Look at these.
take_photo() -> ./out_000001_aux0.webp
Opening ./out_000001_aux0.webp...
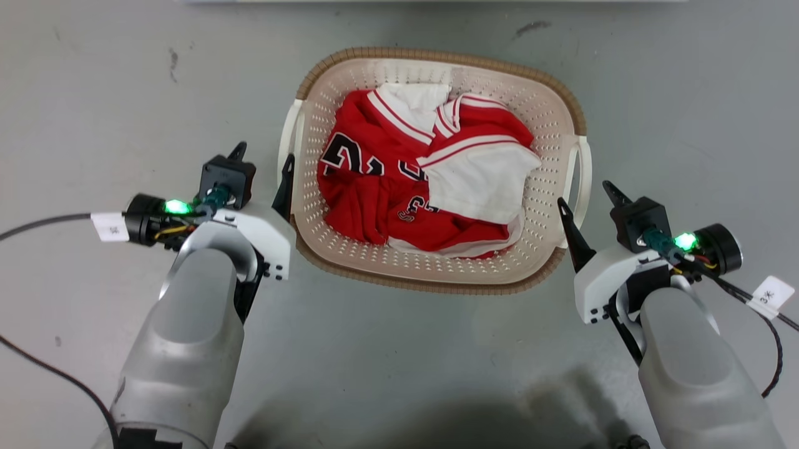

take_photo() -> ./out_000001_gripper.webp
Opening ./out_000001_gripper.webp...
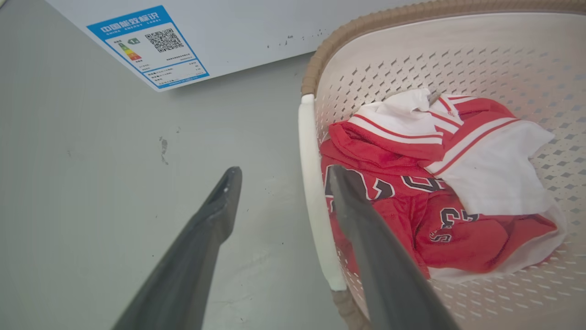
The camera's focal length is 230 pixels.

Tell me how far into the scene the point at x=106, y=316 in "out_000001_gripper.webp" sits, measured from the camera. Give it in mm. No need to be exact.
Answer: 294
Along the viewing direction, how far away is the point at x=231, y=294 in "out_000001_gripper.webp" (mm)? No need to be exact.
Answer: 286
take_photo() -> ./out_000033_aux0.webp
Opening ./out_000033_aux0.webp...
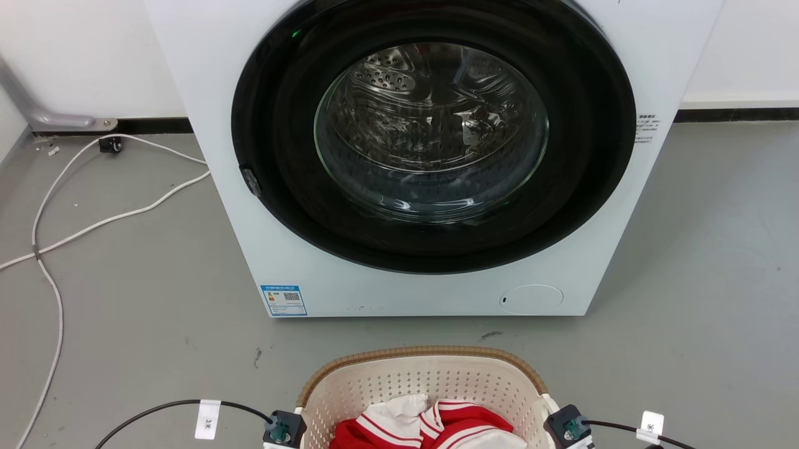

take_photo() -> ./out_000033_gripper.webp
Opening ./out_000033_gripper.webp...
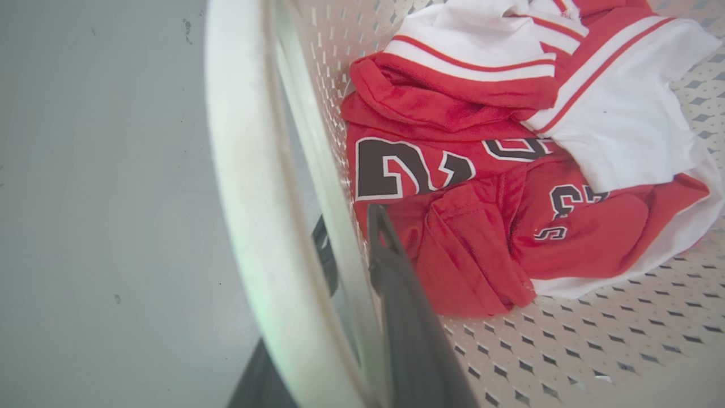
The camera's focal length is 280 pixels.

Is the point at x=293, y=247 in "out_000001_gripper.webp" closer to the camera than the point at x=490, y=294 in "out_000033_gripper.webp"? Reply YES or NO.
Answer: NO
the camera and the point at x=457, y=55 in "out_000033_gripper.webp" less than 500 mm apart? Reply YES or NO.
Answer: YES
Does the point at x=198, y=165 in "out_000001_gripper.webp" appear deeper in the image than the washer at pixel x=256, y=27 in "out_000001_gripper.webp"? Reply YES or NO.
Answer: YES
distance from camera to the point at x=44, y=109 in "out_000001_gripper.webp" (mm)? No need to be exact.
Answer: 376
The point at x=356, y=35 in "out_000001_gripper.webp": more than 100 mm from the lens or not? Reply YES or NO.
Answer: YES
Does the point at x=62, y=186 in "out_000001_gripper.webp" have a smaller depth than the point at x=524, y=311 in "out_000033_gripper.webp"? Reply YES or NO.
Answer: NO
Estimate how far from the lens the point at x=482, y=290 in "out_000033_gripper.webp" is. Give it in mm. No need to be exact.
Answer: 194
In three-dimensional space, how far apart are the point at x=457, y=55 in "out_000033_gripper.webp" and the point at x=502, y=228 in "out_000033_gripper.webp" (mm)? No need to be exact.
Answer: 127
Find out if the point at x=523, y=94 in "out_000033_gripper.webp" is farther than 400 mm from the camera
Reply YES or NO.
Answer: NO
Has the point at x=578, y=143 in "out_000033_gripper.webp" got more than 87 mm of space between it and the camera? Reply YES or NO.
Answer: YES
